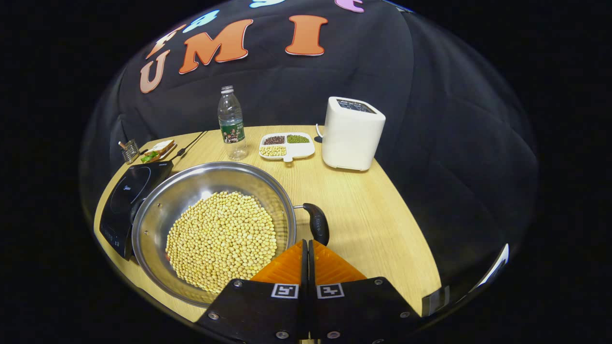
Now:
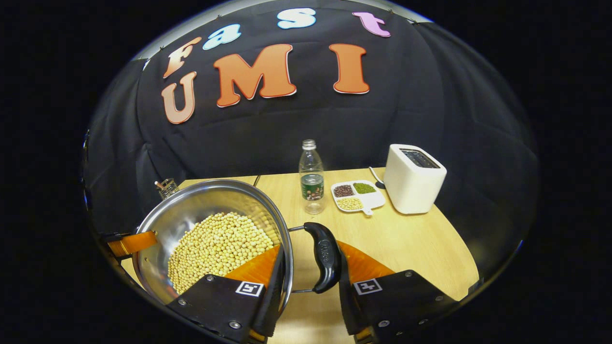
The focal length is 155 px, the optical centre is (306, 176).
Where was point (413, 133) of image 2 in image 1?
[372, 95]
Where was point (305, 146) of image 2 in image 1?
[222, 90]
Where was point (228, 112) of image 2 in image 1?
[187, 77]
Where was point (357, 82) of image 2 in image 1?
[312, 45]
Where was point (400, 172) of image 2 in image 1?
[331, 121]
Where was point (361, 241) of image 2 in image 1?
hidden
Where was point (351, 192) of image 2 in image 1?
[282, 142]
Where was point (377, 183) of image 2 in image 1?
[317, 137]
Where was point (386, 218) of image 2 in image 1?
[310, 170]
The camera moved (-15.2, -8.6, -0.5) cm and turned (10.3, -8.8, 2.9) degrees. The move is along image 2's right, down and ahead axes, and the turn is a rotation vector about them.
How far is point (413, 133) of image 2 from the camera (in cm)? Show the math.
Same point in image 1: (372, 95)
Lens distortion: too large to triangulate
Depth by eye ≈ 61.6 cm
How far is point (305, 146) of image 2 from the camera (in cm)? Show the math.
Same point in image 1: (222, 90)
Lens distortion: too large to triangulate
Depth by eye ≈ 33.7 cm
